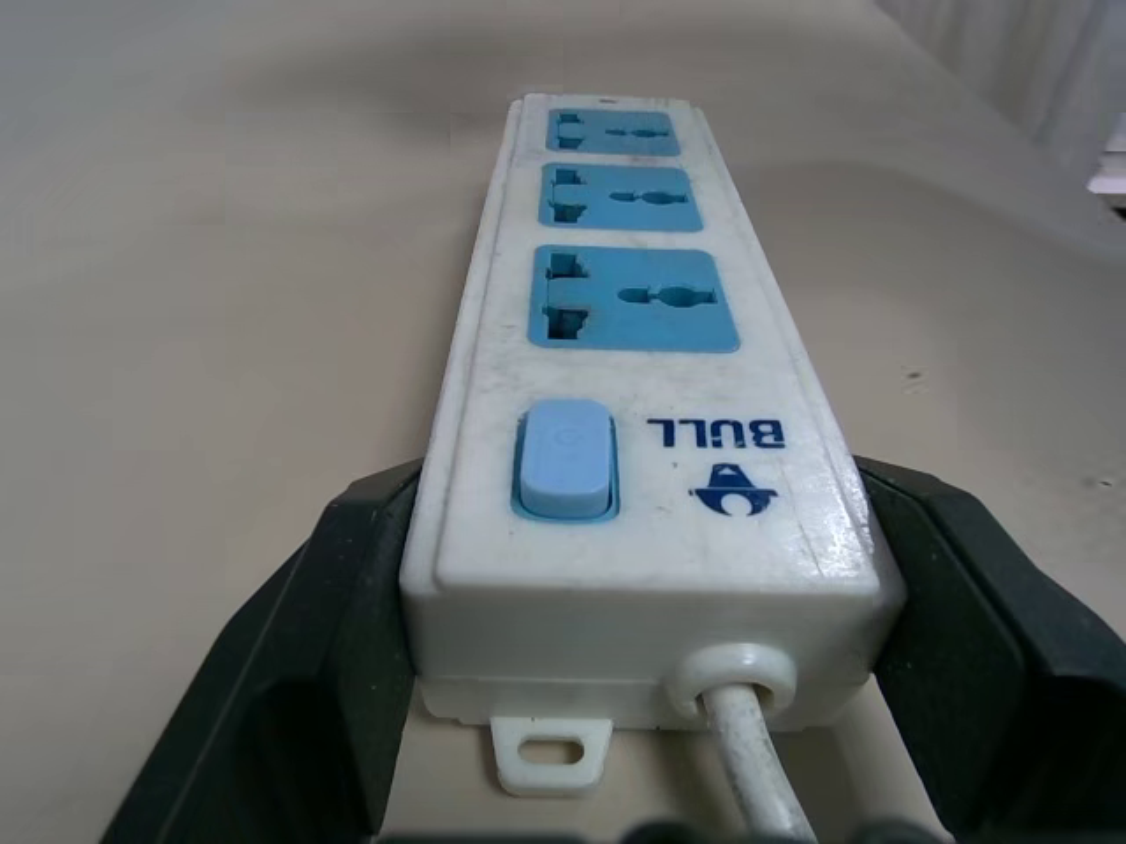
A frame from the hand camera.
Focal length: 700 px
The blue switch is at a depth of 8 cm.
